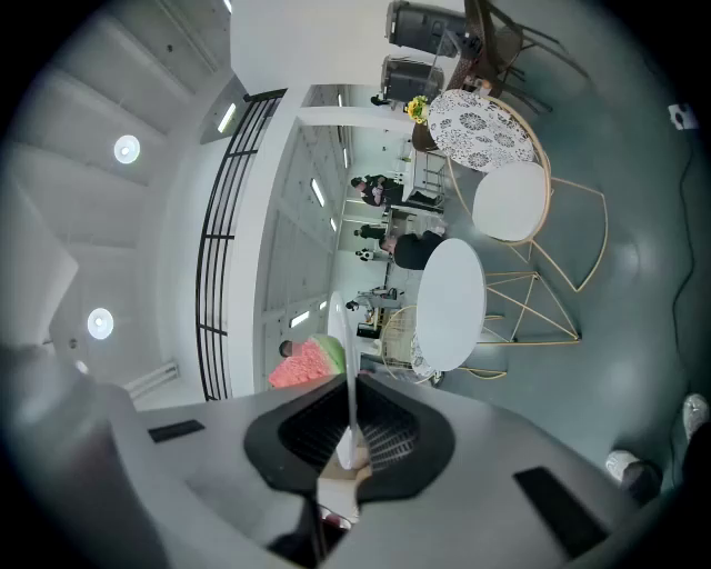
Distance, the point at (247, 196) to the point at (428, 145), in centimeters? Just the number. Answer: 227.3
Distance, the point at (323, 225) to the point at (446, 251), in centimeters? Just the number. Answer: 550.9
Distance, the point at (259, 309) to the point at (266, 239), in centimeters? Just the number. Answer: 97.8
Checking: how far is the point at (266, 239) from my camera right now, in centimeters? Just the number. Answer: 208.3
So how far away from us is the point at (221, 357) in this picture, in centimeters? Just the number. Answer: 224.6
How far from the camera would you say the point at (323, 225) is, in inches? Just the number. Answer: 217.1
